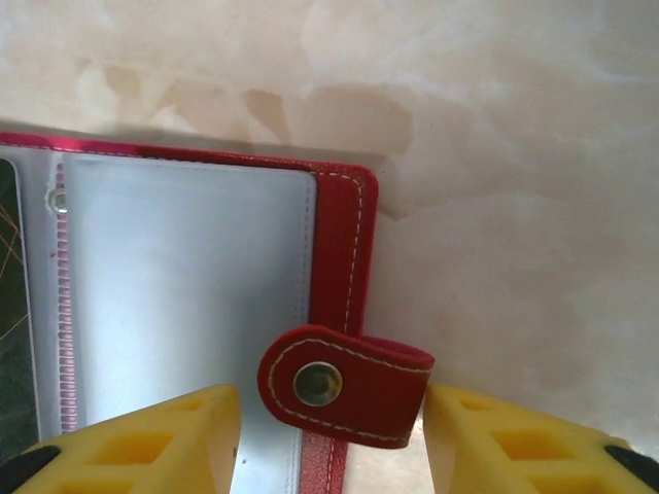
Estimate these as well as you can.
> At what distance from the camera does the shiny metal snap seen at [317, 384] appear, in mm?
86 mm
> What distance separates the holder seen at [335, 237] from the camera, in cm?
9.7 cm
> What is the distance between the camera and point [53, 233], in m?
0.100 m
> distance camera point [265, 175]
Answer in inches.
3.7 in
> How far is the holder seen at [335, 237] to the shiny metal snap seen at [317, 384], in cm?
3.4 cm
